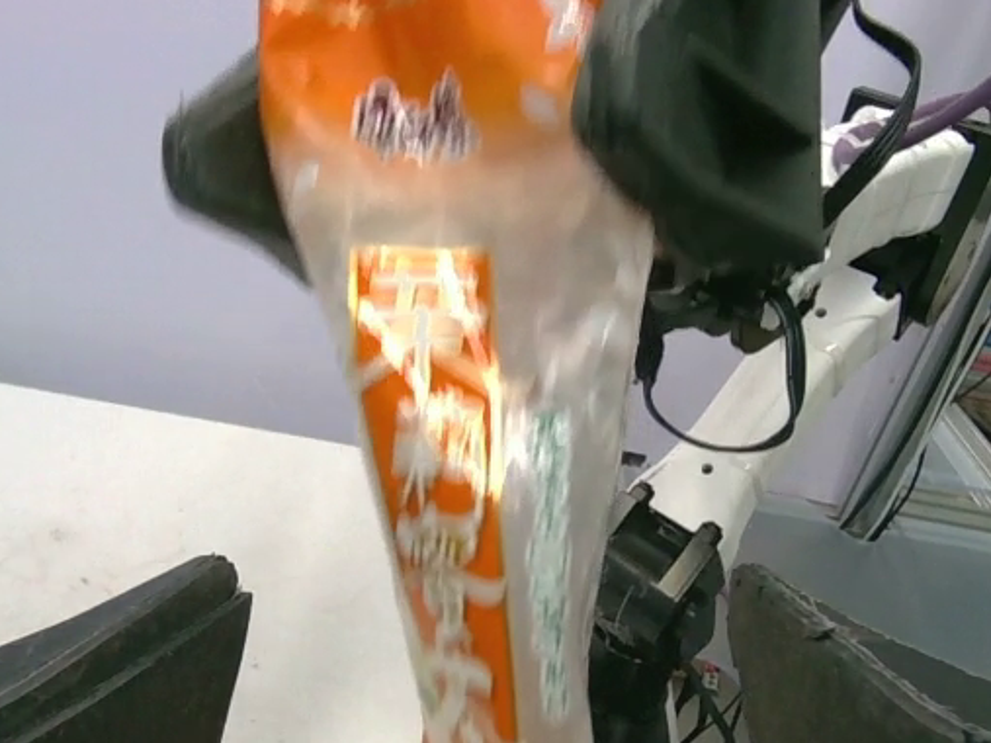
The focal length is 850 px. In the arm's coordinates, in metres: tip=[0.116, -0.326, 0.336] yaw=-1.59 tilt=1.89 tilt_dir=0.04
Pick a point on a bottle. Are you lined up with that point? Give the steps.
Bottle: at (487, 452)
Where the gripper would land if it went straight down: (480, 575)
Error right in the picture ≈ -0.005 m
Error up in the picture ≈ -0.015 m (measured in the arm's xy plane; from this camera angle, the point appears above the landing spot)
Picture right, in the arm's axes = (cos(yaw), sin(yaw)) = (cos(-1.59), sin(-1.59)) = (-0.019, -1.000)
Picture up, in the arm's axes = (-sin(yaw), cos(yaw)) = (1.000, -0.019)
Move = error right × picture right + error up × picture up = -0.005 × (-0.019, -1.000) + (-0.015) × (1.000, -0.019) = (-0.015, 0.005) m
Goal = tip + move = (0.116, -0.326) + (-0.015, 0.005) = (0.101, -0.321) m
Distance to move = √((-0.015)² + 0.005²) = 0.016 m
Lined up (within 0.02 m)? 0.016 < 0.02, so yes
